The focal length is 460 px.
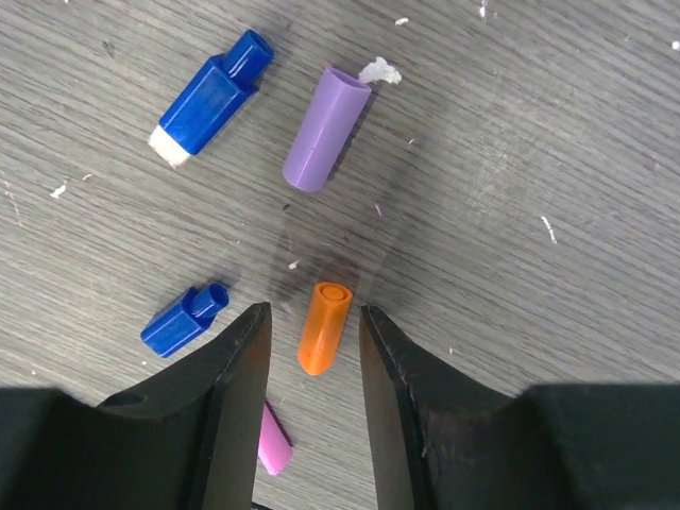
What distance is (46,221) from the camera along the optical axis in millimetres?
148

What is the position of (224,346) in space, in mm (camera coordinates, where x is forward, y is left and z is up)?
(103, 26, -21)

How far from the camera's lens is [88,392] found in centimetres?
18.7

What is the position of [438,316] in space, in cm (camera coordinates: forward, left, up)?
(15.1, -3.2, -2.0)

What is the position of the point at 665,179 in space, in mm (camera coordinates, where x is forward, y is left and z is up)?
(123, -85, 20)

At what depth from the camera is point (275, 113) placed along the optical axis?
0.12 metres

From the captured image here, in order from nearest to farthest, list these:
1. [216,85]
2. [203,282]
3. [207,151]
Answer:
[216,85] → [207,151] → [203,282]

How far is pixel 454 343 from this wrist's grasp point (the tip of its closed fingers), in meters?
0.05

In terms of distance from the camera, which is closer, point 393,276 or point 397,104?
point 397,104

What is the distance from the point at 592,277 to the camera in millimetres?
139

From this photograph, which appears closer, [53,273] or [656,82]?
[656,82]

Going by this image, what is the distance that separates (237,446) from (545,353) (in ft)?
0.36

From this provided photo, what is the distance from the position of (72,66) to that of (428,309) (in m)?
0.13

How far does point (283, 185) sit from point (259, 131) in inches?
0.66

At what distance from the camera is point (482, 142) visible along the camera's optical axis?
0.12 metres

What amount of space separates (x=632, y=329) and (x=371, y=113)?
106 mm

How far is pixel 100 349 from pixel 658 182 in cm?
19.2

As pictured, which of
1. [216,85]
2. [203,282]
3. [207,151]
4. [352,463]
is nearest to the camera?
[216,85]

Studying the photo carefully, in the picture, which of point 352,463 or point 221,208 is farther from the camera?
point 352,463

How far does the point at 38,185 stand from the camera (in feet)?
0.47

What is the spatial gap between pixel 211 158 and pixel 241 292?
0.05 metres

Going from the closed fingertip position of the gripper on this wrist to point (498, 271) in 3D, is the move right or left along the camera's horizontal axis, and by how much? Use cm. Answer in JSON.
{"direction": "right", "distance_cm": 5.7}

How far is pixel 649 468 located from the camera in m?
0.03

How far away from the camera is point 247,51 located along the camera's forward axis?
108mm

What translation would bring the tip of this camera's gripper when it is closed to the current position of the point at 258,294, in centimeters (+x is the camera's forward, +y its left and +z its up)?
(0.5, 1.8, 0.6)

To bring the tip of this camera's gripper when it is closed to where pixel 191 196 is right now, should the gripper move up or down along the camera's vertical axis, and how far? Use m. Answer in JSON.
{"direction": "up", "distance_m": 0.038}

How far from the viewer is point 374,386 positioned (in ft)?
0.34
